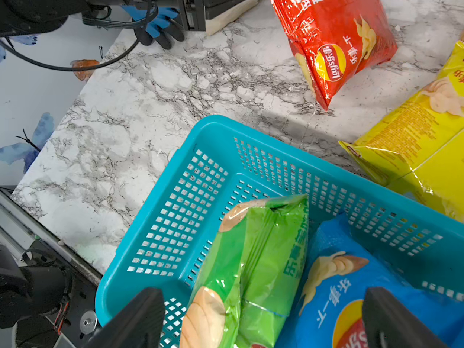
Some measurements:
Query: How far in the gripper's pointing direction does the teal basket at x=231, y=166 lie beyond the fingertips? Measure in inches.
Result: The teal basket at x=231, y=166 is 11.2 in ahead.
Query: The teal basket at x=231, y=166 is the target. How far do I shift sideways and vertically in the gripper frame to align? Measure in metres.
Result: Aligning the claw with the teal basket at x=231, y=166 in the gripper's own frame takes 0.042 m left and 0.092 m down.
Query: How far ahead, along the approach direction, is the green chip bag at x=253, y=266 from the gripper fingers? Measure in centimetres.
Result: That'd be 6.1 cm.
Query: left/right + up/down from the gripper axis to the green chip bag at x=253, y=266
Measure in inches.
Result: Move the gripper 0.1 in left and 1.9 in down.
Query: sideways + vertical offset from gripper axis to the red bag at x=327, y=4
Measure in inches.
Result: The in-plane displacement from the gripper axis to the red bag at x=327, y=4 amounts to 2.8 in right and 4.3 in up.
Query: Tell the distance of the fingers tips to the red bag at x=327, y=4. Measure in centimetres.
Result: About 27.5 cm.
